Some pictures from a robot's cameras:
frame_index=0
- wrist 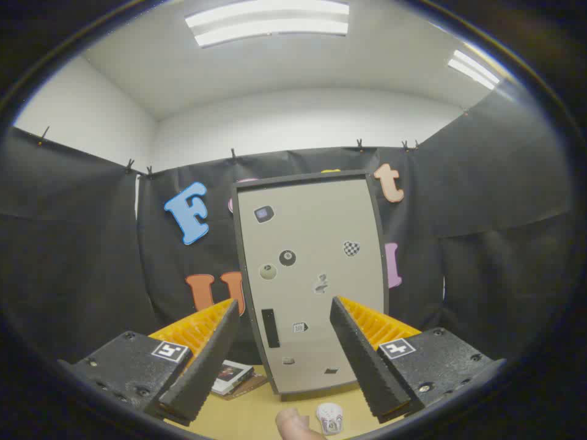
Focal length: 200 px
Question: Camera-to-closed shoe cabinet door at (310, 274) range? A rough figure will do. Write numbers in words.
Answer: Forty-seven centimetres.

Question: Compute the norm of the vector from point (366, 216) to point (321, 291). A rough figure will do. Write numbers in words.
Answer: Twenty-five centimetres.

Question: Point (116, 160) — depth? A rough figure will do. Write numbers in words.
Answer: Ninety-nine centimetres.

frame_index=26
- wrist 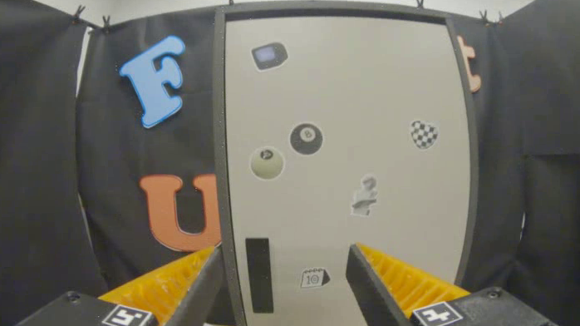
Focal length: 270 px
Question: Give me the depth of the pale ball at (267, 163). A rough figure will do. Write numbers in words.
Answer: Thirty-four centimetres.

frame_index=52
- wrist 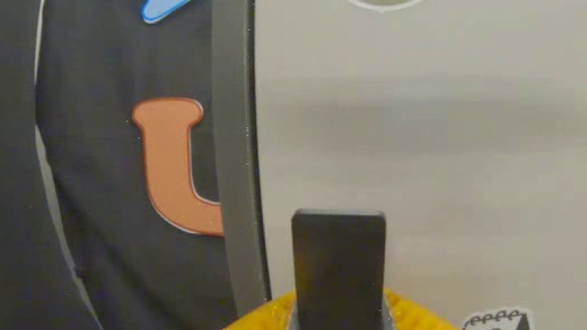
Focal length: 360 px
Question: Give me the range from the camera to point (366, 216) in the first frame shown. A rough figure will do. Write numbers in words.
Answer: Fifty-one centimetres.

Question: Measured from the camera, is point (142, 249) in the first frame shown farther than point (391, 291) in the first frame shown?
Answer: No.

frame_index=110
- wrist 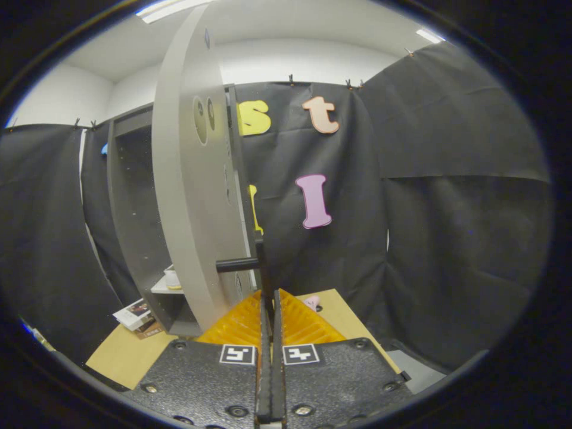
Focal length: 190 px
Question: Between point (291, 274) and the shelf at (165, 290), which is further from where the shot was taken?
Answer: Point (291, 274).

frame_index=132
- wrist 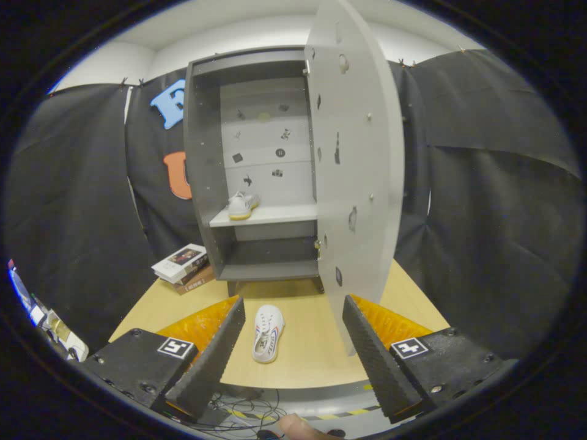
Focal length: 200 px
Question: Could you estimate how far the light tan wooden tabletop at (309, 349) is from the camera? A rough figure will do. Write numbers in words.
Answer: Forty-four centimetres.

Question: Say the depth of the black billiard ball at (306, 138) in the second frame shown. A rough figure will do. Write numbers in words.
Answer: Thirty-four centimetres.

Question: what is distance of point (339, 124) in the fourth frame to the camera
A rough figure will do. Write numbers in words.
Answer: Ninety-two centimetres.

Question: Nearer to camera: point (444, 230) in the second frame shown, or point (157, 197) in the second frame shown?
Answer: Point (444, 230) in the second frame shown.

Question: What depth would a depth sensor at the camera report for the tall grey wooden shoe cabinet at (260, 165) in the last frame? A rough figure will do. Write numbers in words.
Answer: Seventy-four centimetres.

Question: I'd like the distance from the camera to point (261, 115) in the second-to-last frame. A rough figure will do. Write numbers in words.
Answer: Ninety centimetres.

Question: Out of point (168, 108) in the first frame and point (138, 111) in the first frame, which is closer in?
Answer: Point (138, 111) in the first frame.

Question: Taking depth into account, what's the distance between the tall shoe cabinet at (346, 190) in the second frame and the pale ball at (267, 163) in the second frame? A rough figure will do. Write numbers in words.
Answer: Eleven centimetres.

